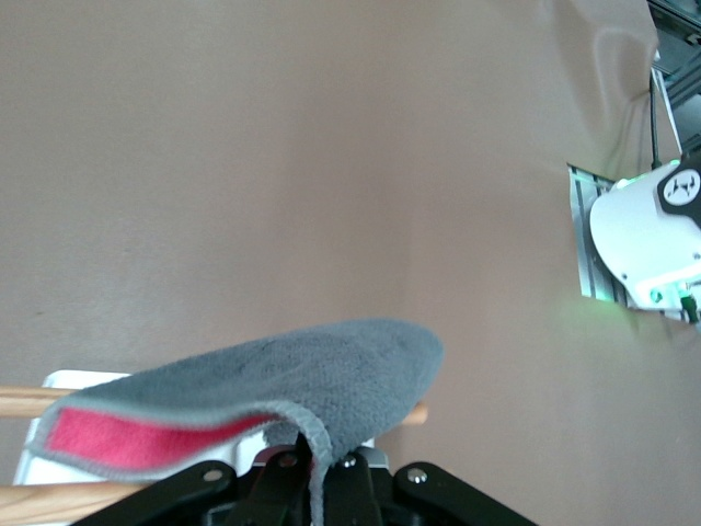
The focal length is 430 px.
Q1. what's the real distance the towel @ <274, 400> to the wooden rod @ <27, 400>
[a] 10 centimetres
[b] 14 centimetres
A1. b

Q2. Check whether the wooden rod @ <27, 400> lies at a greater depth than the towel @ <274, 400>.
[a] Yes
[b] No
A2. a

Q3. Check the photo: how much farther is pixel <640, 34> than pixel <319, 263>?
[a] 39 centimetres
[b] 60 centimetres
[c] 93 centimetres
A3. a

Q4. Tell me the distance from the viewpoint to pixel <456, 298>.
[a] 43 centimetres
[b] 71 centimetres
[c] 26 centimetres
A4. a

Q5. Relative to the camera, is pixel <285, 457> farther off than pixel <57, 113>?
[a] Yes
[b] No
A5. b

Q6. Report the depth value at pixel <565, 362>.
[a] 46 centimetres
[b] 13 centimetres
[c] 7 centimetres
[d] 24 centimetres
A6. a

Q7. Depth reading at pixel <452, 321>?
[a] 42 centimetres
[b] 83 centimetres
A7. a

